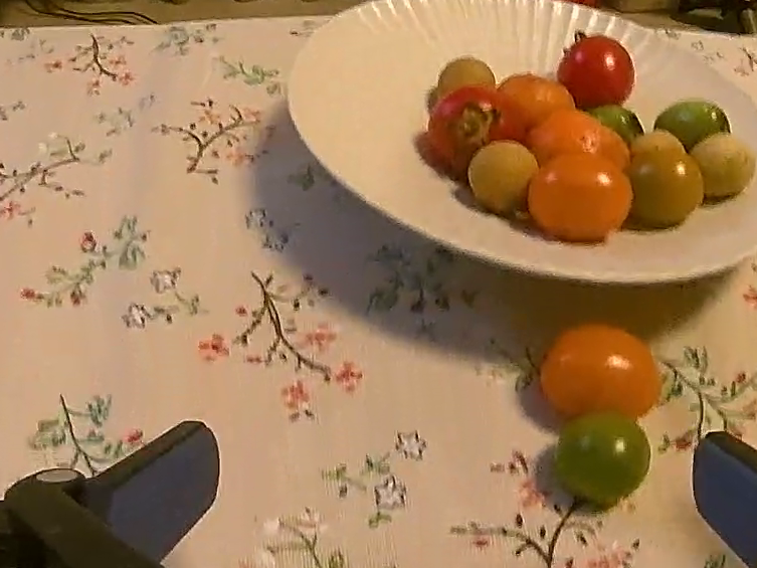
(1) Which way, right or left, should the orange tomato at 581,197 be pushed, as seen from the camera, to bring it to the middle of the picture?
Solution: Left
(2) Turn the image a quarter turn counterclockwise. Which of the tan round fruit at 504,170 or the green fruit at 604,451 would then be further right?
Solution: The green fruit
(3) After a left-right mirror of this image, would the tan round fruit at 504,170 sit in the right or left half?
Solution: Left
